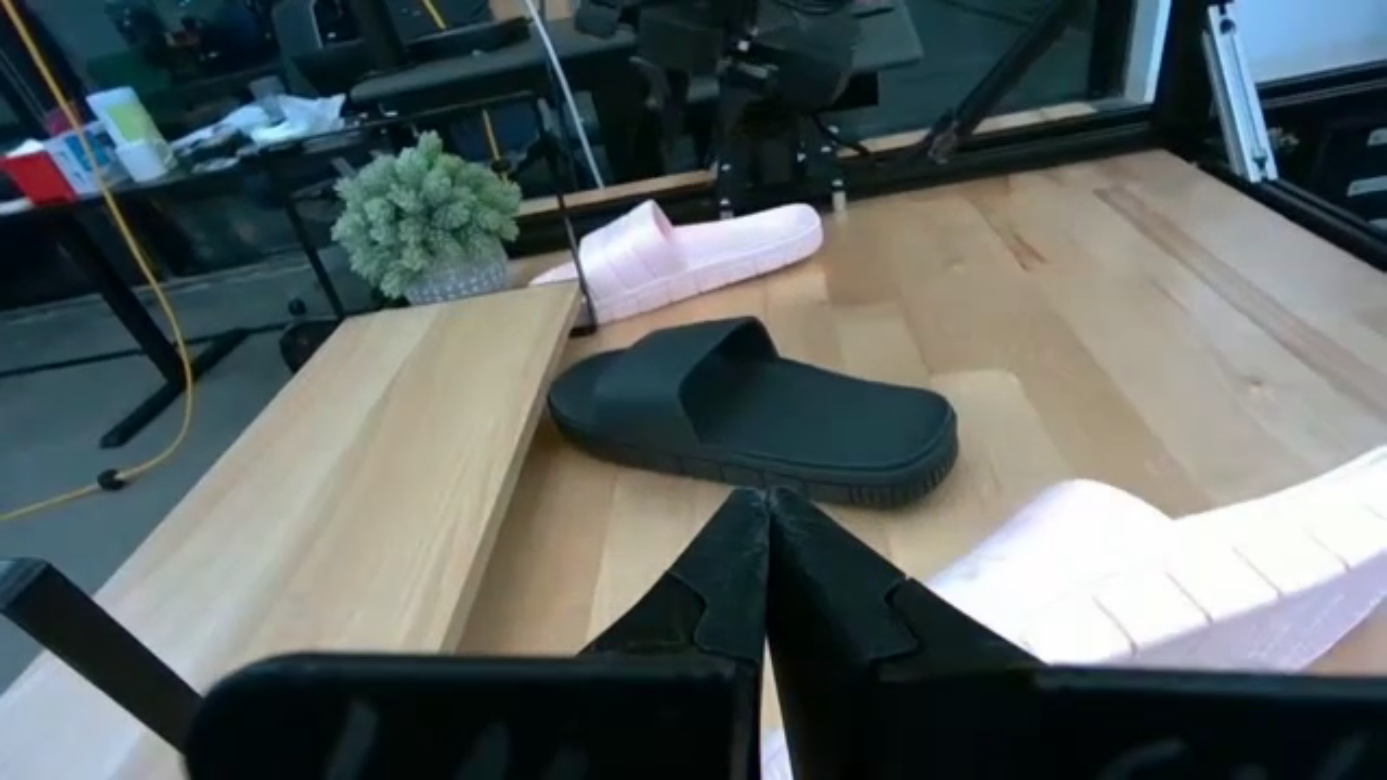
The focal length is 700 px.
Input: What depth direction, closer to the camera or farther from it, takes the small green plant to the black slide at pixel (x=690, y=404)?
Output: closer
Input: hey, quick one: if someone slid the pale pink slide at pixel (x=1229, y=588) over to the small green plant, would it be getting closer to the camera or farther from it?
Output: farther
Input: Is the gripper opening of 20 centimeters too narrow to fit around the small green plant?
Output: no
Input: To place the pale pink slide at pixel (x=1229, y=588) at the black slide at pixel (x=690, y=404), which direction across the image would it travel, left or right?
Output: left
